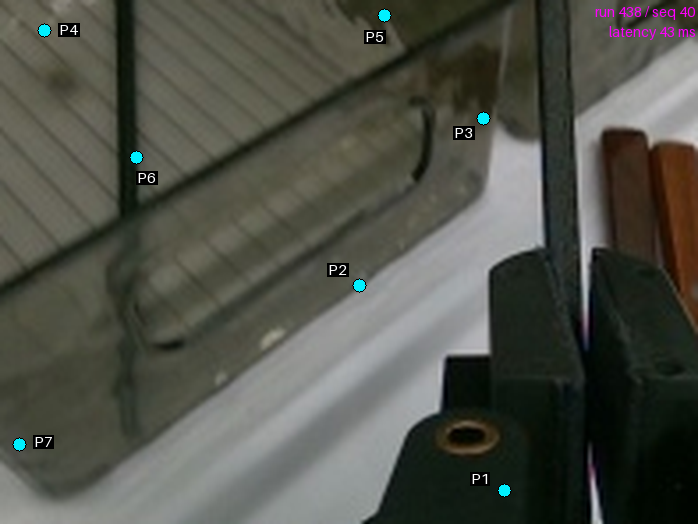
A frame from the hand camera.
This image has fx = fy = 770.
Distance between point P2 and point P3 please I get 0.060 metres.
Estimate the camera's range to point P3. Depth: 0.213 metres.
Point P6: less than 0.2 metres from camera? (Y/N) N
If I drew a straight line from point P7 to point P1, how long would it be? It's about 0.133 metres.
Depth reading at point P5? About 0.244 metres.
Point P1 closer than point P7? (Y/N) Y
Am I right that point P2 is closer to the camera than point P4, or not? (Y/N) Y
